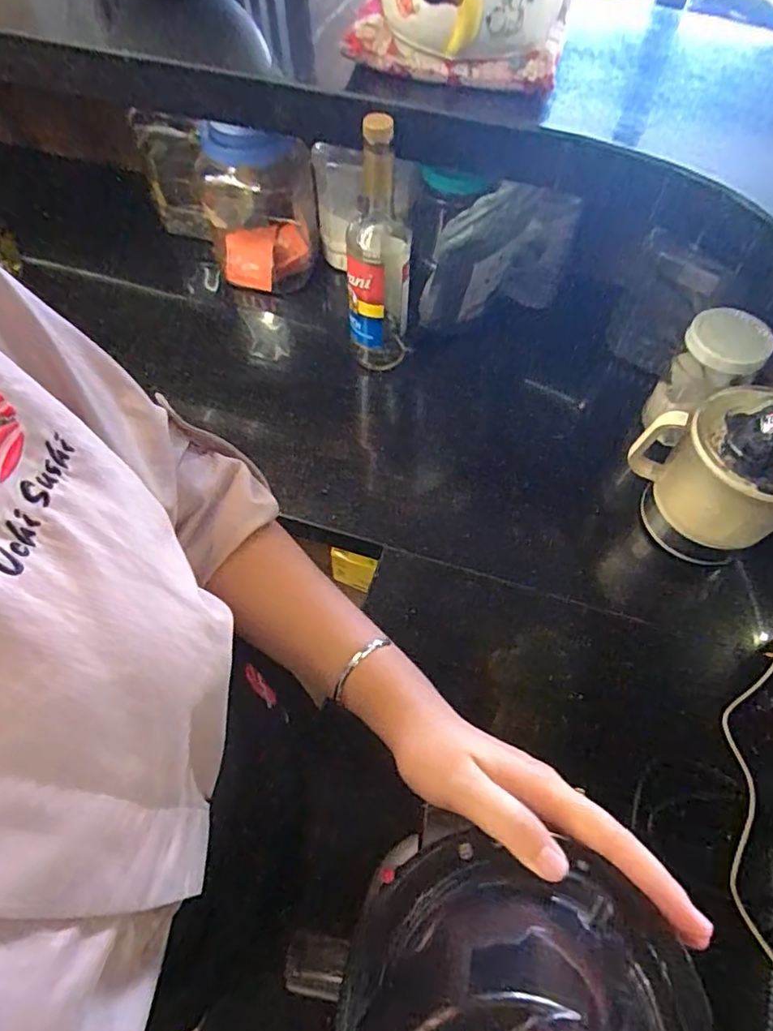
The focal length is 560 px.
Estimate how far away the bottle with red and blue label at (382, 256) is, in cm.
69.3
